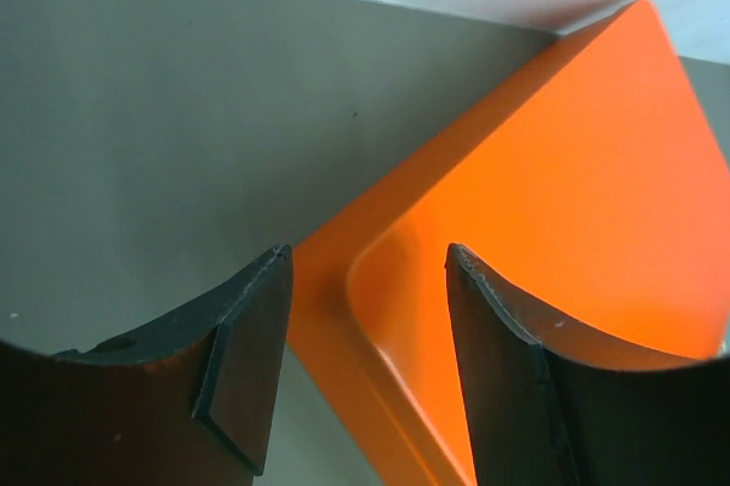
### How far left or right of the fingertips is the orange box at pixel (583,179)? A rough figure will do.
Right by 11 centimetres.

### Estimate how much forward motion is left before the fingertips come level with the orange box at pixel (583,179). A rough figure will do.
Approximately 7 centimetres.

